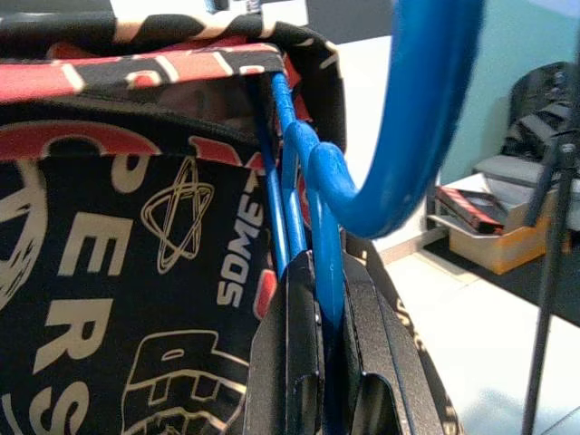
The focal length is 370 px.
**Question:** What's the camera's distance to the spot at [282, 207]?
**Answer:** It's about 12.9cm away.

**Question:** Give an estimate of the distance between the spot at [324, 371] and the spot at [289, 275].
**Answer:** I'd say 2.2cm.

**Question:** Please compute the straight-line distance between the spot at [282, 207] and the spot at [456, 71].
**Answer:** Roughly 7.3cm.

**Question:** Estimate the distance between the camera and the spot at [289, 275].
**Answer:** I'd estimate 8.4cm.

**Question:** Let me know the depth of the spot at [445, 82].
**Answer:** That's 7.2cm.

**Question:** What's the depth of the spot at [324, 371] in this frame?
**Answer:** I'd estimate 7.0cm.

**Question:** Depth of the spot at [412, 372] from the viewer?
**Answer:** Estimated at 6.4cm.

